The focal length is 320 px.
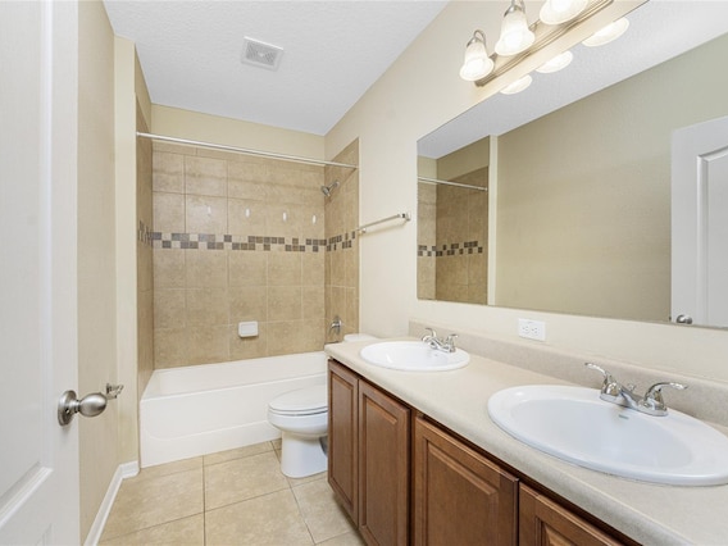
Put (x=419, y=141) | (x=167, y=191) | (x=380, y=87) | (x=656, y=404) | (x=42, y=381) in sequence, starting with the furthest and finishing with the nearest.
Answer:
(x=167, y=191) → (x=380, y=87) → (x=419, y=141) → (x=656, y=404) → (x=42, y=381)

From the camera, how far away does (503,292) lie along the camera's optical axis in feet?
4.51

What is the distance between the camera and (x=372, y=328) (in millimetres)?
2315

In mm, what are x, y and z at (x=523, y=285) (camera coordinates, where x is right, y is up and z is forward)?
(643, -48, 1297)

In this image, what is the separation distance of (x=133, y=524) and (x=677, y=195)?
2502mm

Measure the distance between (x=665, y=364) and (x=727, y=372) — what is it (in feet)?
0.38

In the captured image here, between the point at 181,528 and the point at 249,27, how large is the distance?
8.46ft

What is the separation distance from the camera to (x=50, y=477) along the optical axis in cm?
57

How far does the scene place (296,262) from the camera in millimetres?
3167

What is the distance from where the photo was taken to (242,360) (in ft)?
9.53

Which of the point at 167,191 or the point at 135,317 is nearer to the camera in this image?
the point at 135,317

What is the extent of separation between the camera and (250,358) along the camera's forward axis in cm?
295

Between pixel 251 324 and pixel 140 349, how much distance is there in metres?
0.99

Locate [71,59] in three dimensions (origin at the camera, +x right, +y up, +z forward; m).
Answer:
(-0.60, 0.44, 0.66)

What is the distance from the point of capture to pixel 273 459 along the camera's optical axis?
209 centimetres

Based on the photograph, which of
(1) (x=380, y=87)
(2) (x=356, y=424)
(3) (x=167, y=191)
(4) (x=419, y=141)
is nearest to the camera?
(2) (x=356, y=424)

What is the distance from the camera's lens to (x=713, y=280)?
2.69 ft

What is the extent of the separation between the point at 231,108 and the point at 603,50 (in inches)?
101

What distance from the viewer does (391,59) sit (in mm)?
2037

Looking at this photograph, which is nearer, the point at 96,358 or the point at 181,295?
the point at 96,358

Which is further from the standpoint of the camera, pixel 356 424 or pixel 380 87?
pixel 380 87

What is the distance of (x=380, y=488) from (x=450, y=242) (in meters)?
1.15

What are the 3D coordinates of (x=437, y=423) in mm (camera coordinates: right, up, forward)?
(212, -433, 928)
